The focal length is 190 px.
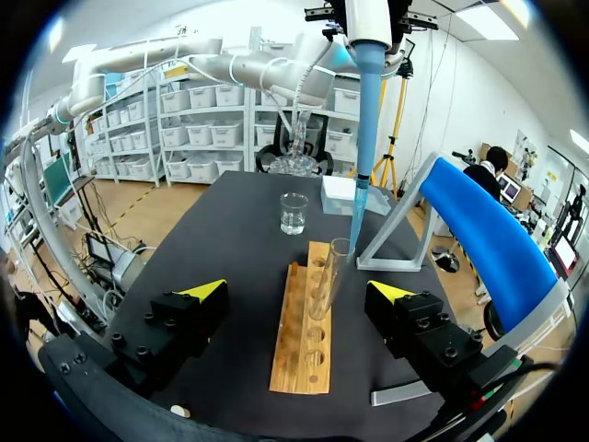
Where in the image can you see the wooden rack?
[299, 342]

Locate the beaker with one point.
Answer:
(293, 212)

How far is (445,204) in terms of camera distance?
0.208 m

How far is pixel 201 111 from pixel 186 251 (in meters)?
1.813

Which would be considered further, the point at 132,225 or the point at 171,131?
the point at 171,131

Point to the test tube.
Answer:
(331, 277)

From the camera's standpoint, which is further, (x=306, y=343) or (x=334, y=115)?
(x=334, y=115)

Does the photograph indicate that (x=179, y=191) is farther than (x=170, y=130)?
Yes

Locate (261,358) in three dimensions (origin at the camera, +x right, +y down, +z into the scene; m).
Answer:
(-0.055, 0.214, 0.228)

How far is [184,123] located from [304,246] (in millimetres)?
2392

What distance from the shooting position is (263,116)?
71.35 inches

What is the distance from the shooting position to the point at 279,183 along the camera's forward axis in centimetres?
69.6

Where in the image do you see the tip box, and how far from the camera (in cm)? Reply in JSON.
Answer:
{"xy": [340, 193], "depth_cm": 53.6}

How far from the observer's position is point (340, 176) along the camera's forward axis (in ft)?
6.545

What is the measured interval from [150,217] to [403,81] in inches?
114.35

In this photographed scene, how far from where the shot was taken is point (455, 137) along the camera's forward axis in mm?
1911

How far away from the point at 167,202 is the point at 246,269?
2.018m

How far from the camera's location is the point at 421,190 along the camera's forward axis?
269mm

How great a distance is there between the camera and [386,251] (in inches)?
17.37

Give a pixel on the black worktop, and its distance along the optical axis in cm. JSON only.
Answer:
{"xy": [231, 239], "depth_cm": 43.7}

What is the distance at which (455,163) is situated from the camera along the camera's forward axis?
4.940 feet

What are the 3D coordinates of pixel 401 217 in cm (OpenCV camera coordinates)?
(18.7, 0.5, 31.7)
